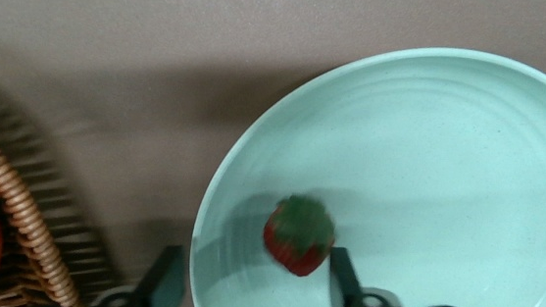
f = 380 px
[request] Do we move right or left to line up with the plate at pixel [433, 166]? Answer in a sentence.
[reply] With respect to the fingers, the plate at pixel [433, 166] is located on the right.
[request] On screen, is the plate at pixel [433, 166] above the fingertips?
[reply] Yes.
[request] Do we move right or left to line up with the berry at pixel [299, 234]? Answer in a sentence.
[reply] With respect to the fingers, the berry at pixel [299, 234] is located on the right.
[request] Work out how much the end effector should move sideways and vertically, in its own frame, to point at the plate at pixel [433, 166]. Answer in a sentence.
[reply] It's 83 mm to the right and 39 mm up in the gripper's frame.
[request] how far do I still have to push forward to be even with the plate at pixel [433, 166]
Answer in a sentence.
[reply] Depth-wise, along the approach, the plate at pixel [433, 166] lies in front of the fingers by 18 mm.
